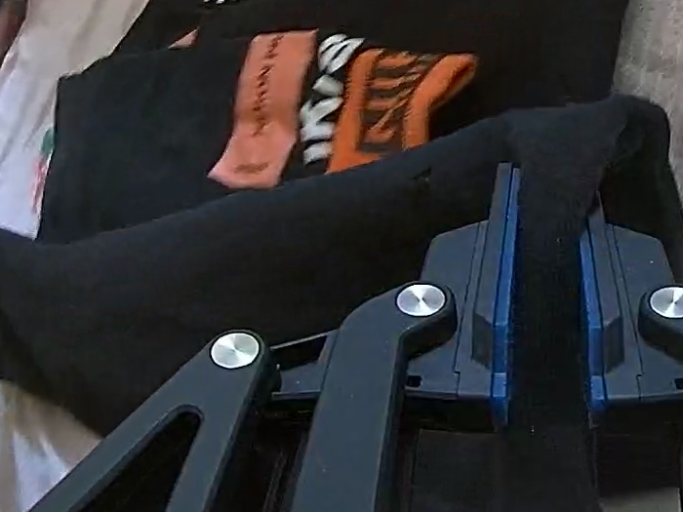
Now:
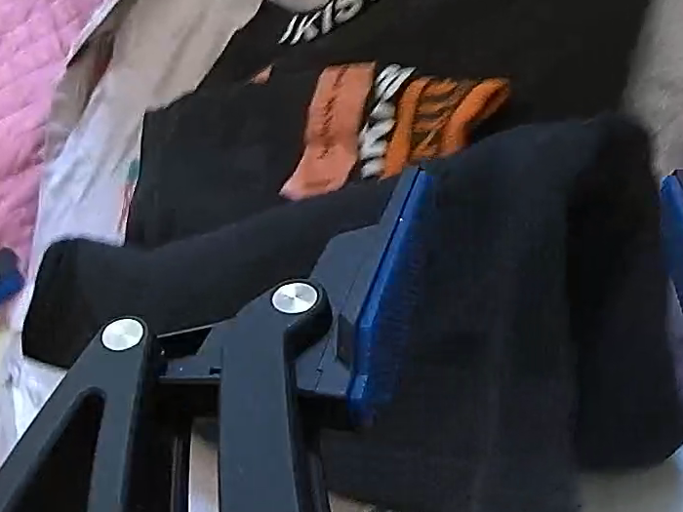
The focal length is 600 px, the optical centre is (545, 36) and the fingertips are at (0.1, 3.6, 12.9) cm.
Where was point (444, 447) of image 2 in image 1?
[432, 483]
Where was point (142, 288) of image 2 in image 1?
[93, 287]
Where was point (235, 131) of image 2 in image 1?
[159, 103]
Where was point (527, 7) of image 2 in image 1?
out of view
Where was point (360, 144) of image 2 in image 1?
[301, 123]
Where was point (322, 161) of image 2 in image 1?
[255, 141]
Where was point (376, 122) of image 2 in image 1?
[320, 98]
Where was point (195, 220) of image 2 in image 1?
[118, 204]
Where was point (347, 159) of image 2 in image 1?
[286, 140]
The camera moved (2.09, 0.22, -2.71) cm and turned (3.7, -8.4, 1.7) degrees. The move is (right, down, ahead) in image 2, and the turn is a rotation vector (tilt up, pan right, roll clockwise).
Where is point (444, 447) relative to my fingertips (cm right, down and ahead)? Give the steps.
Same point in image 1: (432, 483)
Lens distortion: too large to triangulate
Depth by eye ≈ 13.7 cm
Right of the camera ≈ -2.8 cm
Down from the camera ≈ 11.5 cm
Offset = (right, down, depth) − fingertips = (-2.8, 11.5, 13.7) − (0.1, 3.6, 12.9) = (-2.9, 7.9, 0.8) cm
If I closed now, would that point be between the fingertips? no
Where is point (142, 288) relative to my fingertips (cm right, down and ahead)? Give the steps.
Same point in image 1: (93, 287)
Lens distortion: too large to triangulate
Depth by eye ≈ 22.4 cm
Right of the camera ≈ -19.6 cm
Down from the camera ≈ 12.3 cm
Offset = (right, down, depth) − fingertips = (-19.6, 12.3, 22.4) − (0.1, 3.6, 12.9) = (-19.7, 8.7, 9.5) cm
If I closed now, would that point be between the fingertips? no
